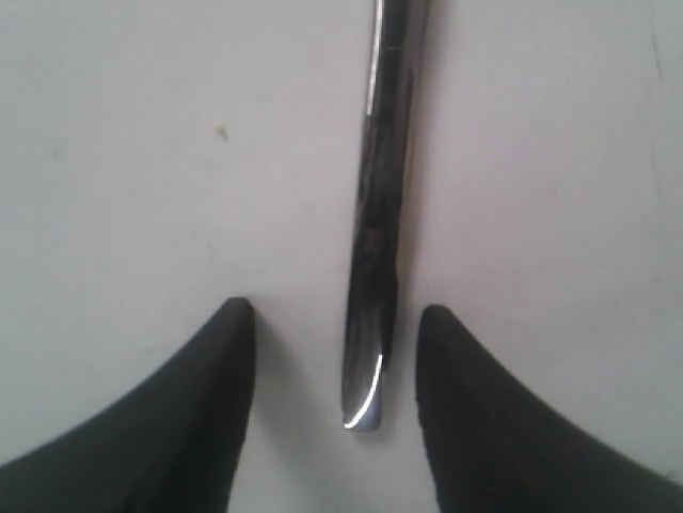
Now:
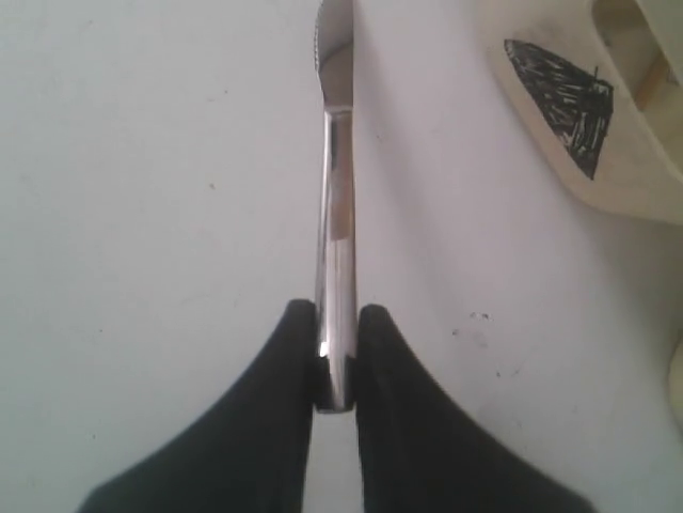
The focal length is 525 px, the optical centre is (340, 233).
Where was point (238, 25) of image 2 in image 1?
out of view
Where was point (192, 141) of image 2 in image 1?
out of view
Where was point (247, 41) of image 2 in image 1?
out of view
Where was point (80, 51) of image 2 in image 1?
out of view
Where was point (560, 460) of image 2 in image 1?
out of view
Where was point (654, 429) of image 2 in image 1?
out of view
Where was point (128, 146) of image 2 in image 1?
out of view
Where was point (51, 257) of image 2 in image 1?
out of view
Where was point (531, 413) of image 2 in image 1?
out of view
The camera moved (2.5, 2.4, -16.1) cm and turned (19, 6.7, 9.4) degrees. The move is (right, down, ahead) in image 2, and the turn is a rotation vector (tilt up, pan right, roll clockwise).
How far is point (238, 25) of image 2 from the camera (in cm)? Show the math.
In image 1: out of view, so can't triangulate
Depth by eye ~ 27.5 cm
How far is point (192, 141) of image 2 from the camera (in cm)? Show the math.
In image 1: out of view, so can't triangulate
Depth by eye ~ 26.9 cm
